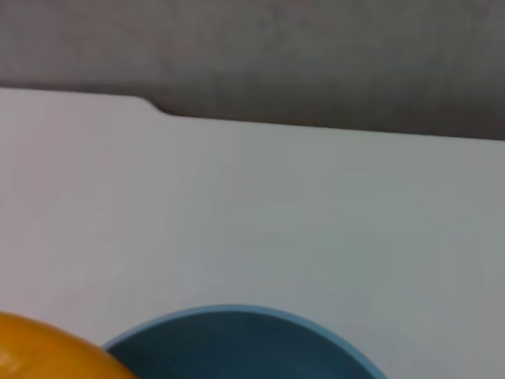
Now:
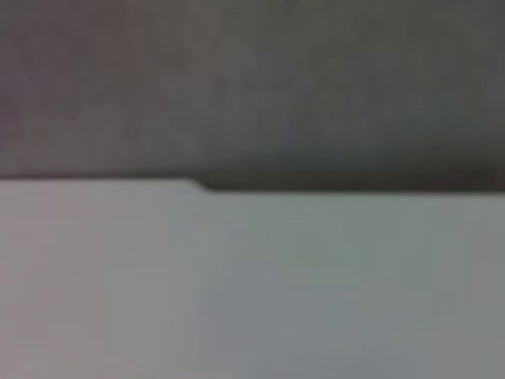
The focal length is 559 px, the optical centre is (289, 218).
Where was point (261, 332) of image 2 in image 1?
[221, 298]
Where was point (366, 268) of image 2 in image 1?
[345, 229]
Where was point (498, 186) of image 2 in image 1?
[497, 136]
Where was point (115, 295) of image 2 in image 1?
[53, 237]
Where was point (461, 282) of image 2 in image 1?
[453, 255]
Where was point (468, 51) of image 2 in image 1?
out of view
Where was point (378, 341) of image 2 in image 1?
[354, 321]
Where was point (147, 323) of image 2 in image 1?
[90, 277]
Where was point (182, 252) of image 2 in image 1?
[133, 191]
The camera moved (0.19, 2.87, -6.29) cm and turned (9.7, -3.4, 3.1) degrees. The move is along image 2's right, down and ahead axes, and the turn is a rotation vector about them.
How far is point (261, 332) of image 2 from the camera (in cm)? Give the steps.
Match in image 1: (221, 298)
Lens distortion: small
With the camera's turn undone = (221, 298) rotated by (-9.7, 3.4, -3.1) degrees = (260, 400)
Disparity in y = 400 − 332 = 68 px
Pixels from centre = 400 − 218 = 182 px
Depth = (focal length × move down − pixels from centre × move ahead) / disparity = (559 × 2.87 − 182 × (-6.29)) / 68 = (1604.33 − (-1144.78)) / 68 = 2749.11 / 68 = 40.4 cm
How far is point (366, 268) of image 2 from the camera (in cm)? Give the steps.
Match in image 1: (345, 229)
Lens distortion: small
With the camera's turn undone = (345, 229) rotated by (-9.7, 3.4, -3.1) degrees = (383, 321)
Disparity in y = 321 − 268 = 53 px
Pixels from centre = 321 − 218 = 103 px
Depth = (focal length × move down − pixels from centre × move ahead) / disparity = (559 × 2.87 − 103 × (-6.29)) / 53 = (1604.33 − (-647.87)) / 53 = 2252.2 / 53 = 42.5 cm
